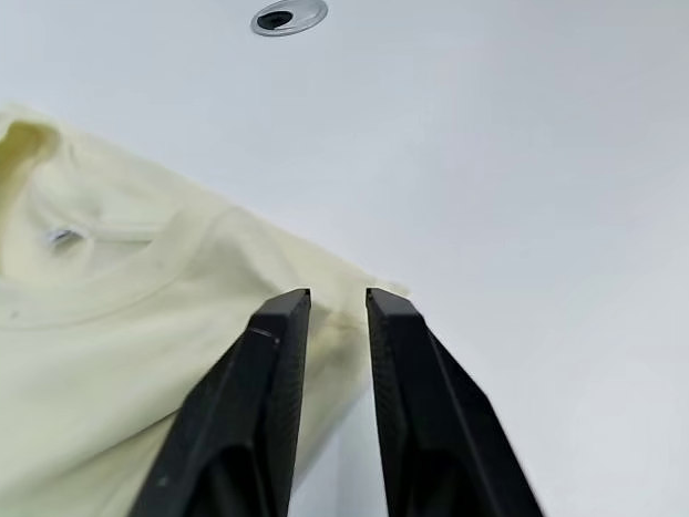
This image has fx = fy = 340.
The spot at (76, 312) has a depth from the camera of 0.139 m.
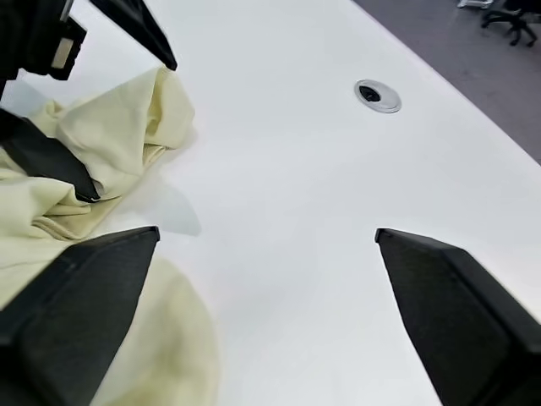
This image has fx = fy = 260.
The spot at (303, 260) has a depth from the camera of 0.179 m.
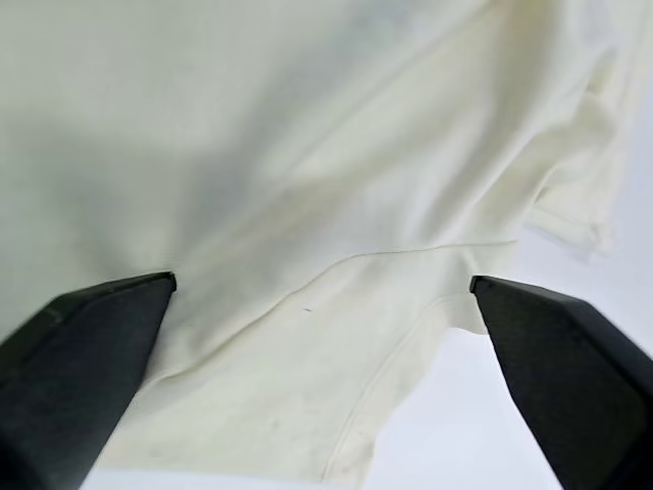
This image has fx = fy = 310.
The spot at (63, 297) has a depth from the camera of 0.065 m.
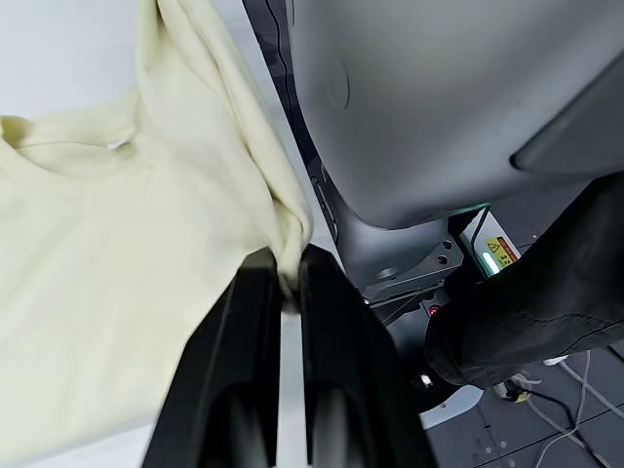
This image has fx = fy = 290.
The spot at (609, 100) has a depth from the camera of 0.072 m.
